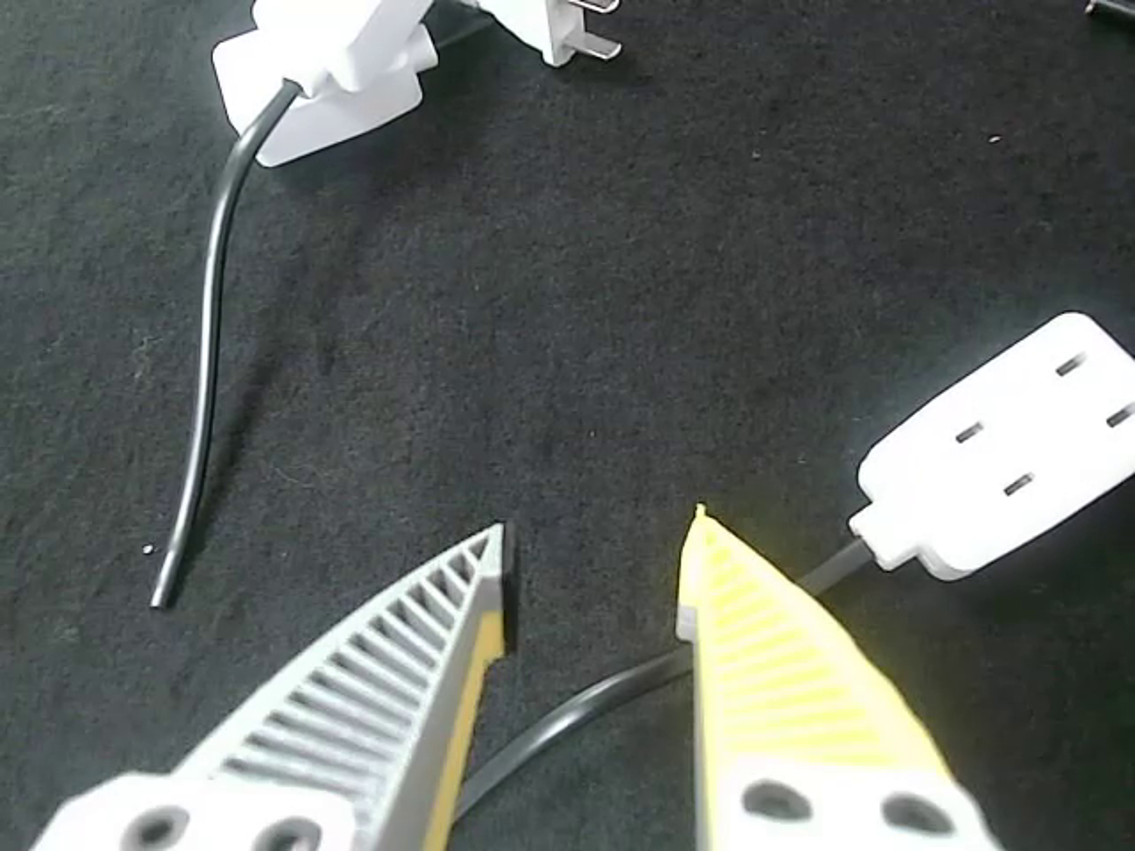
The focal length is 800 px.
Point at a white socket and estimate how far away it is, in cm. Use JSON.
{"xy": [1011, 461], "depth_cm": 13.1}
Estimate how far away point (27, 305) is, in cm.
20.1
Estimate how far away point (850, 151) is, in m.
0.169
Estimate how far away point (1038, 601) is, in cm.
13.6
